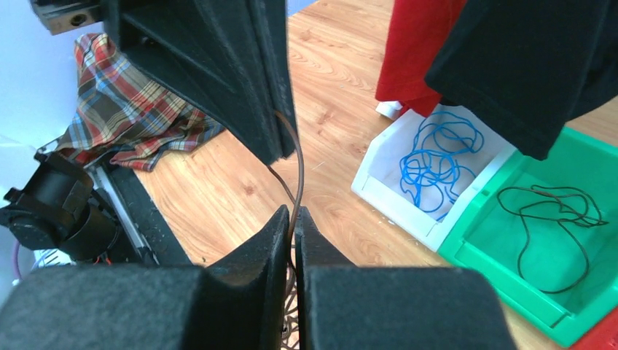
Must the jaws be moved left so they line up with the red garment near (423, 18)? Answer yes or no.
no
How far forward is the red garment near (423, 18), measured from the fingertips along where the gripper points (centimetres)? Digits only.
19.6
